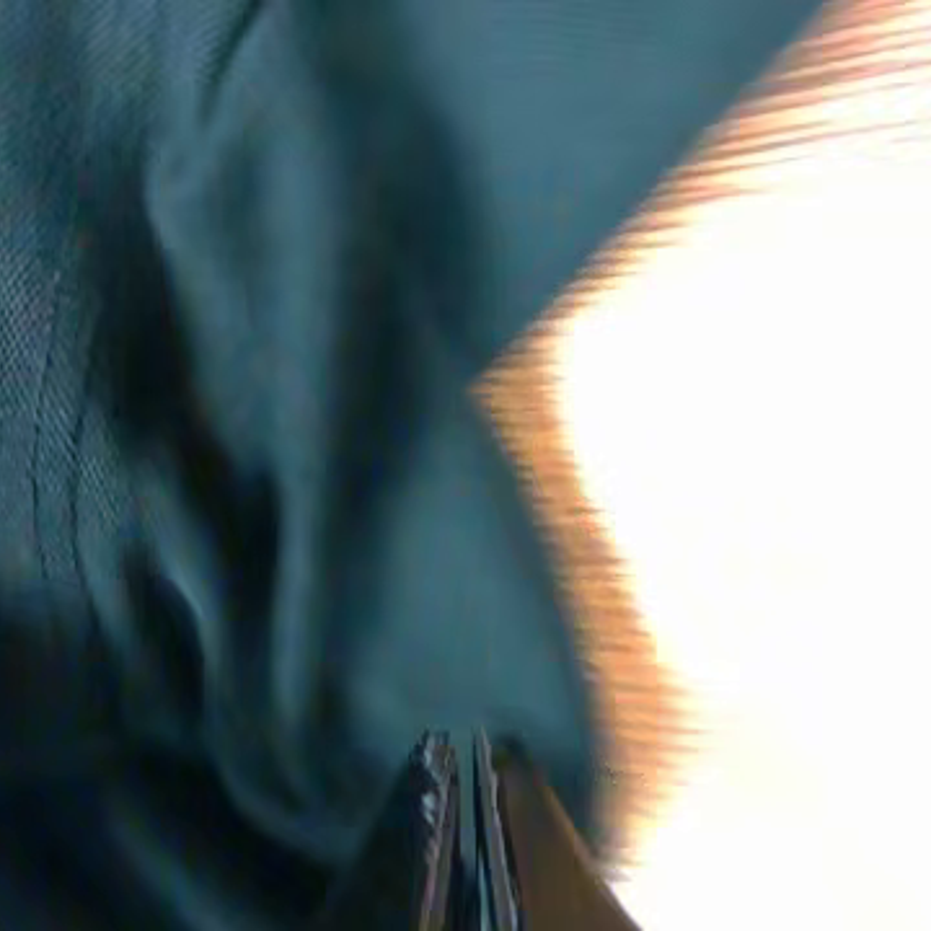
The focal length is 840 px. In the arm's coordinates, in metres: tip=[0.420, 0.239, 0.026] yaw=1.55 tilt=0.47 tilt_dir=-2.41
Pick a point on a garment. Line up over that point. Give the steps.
Garment: pixel (104, 546)
Spot straight below the gripper: (553, 681)
Gap right in the picture ≈ -0.067 m
Gap up in the picture ≈ 0.019 m
Picture right, in the arm's axes = (cos(yaw), sin(yaw)) = (cos(1.55), sin(1.55)) = (0.021, 1.000)
Picture up, in the arm's axes = (-sin(yaw), cos(yaw)) = (-1.000, 0.021)
Move = gap right · picture right + gap up · picture up = -0.067 · (0.021, 1.000) + 0.019 · (-1.000, 0.021) = (-0.020, -0.067) m
Target = tip + move = (0.420, 0.239) + (-0.020, -0.067) = (0.400, 0.172) m
Distance to move = √((-0.020)² + (-0.067)²) = 0.070 m
Lined up before moving (within 0.02 m)? 0.070 ≥ 0.02, so no
